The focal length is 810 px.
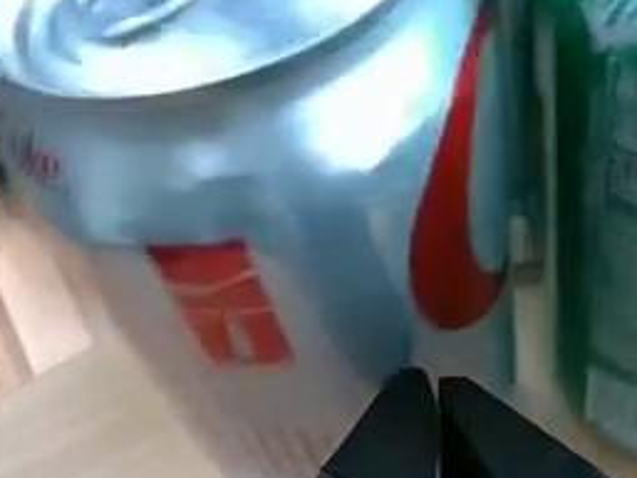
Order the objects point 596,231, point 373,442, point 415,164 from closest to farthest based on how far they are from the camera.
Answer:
point 373,442 < point 415,164 < point 596,231

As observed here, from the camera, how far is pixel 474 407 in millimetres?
90

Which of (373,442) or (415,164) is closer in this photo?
(373,442)

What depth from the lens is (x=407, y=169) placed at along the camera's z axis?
10.0cm

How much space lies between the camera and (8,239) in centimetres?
48.3

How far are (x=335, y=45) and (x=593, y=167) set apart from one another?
0.139ft

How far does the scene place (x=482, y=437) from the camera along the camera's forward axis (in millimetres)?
81

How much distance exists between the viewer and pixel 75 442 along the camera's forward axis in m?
0.204

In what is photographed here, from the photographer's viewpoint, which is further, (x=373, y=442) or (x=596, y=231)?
(x=596, y=231)

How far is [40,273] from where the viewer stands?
45.9 cm

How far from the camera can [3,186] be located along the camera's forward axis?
0.514 metres

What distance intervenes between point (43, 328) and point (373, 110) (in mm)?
370

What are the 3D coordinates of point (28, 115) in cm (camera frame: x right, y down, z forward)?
(-3.7, -1.6, 10.7)

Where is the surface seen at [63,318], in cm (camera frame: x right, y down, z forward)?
(-13.4, 4.2, 43.2)

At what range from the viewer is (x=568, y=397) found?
0.174m

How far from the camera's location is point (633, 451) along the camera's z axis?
0.552 feet

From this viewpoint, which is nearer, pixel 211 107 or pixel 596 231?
pixel 211 107

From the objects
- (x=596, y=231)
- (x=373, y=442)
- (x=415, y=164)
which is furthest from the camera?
(x=596, y=231)

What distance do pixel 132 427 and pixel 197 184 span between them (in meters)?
0.122

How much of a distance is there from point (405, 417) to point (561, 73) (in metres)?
0.053

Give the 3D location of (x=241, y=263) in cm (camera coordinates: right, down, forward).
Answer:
(-0.9, 0.3, 10.2)

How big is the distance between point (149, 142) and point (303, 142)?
0.061 ft
